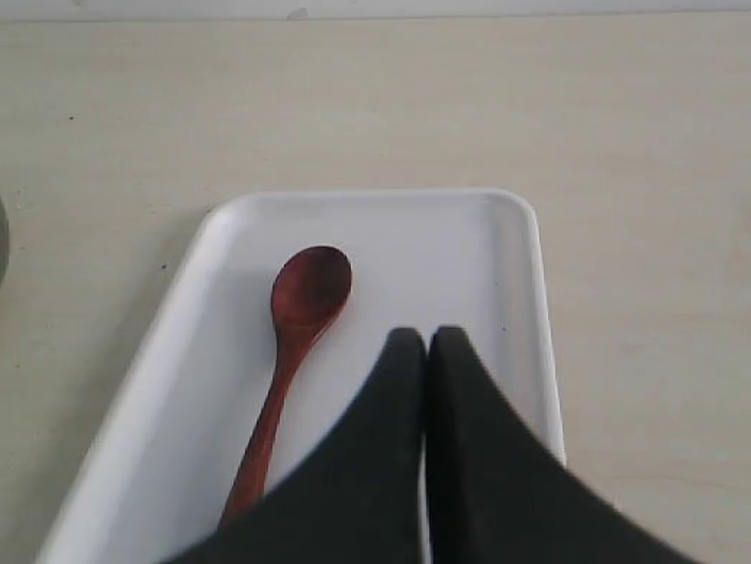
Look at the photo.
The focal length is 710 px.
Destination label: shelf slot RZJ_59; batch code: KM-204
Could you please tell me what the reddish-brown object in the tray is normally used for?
Stirring, scooping or eating food
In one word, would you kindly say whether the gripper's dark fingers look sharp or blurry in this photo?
Blurry
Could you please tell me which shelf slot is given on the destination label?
Shelf slot RZJ_59
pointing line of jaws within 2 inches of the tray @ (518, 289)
No.
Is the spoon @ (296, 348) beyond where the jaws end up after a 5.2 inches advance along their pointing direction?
Yes.
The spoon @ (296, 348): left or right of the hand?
I'm going with left.
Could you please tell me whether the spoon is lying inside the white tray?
Yes, the spoon is lying inside the white tray.
